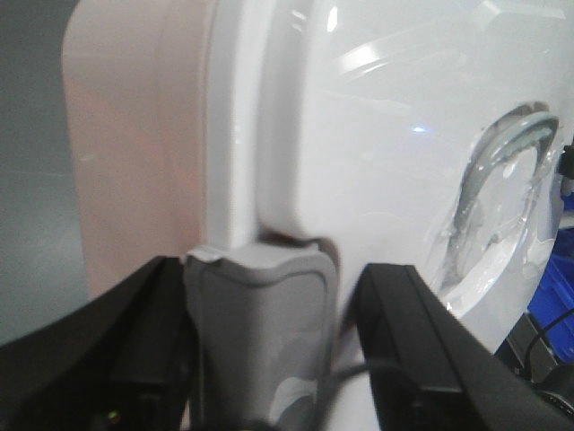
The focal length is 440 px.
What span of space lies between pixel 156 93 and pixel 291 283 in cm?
4.8

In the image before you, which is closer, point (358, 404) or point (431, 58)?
point (431, 58)

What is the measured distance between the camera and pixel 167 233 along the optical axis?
0.107 m

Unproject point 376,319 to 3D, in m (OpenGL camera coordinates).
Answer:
(0.021, -0.027, -0.096)

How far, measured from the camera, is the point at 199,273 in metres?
0.087

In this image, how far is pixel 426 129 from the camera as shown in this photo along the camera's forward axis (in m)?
0.121

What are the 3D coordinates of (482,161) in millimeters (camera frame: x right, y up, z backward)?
(71, 11, -155)

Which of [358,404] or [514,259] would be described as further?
[514,259]

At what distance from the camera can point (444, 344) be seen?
80 mm

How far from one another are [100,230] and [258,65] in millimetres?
81

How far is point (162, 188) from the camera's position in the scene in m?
0.100

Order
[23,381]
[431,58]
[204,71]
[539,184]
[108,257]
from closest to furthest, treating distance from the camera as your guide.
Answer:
[23,381], [204,71], [431,58], [108,257], [539,184]

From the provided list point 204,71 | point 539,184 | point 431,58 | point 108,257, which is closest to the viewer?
point 204,71

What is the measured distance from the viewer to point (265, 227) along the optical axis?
0.092 metres

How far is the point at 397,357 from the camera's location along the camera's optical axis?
3.05 inches

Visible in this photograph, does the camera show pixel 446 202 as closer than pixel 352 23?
No

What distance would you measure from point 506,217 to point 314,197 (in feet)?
0.500

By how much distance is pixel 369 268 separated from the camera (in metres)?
0.109

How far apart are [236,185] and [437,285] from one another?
0.394ft

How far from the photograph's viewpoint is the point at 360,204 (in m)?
0.107

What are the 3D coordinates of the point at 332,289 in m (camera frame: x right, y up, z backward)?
(0.012, -0.021, -0.099)

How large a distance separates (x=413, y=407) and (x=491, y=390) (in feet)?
0.043

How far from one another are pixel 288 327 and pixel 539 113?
14.4cm
